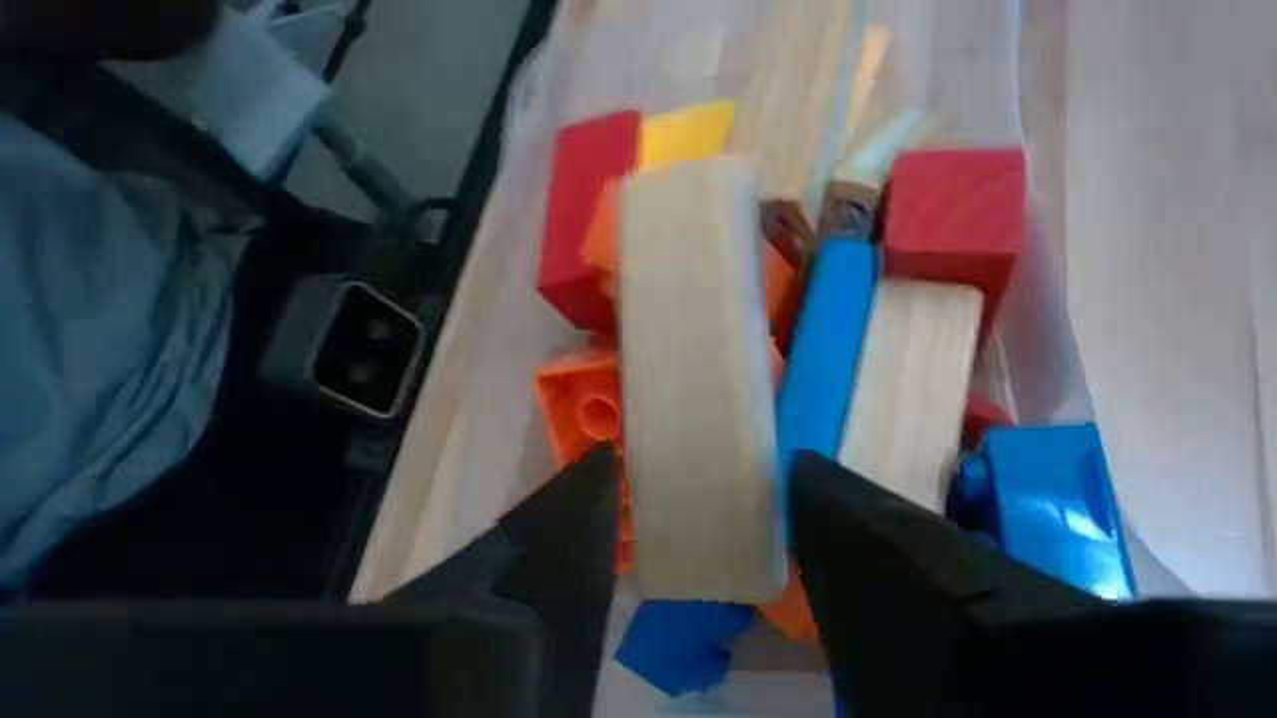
Query: Compared to 1.2 cm, is the long tan block at pixel [687, 379] wider? True or false?
Result: true
Query: what depth is the long tan block at pixel [687, 379] at
In centimetres, please. A rough figure will do. Number only.
Result: 11
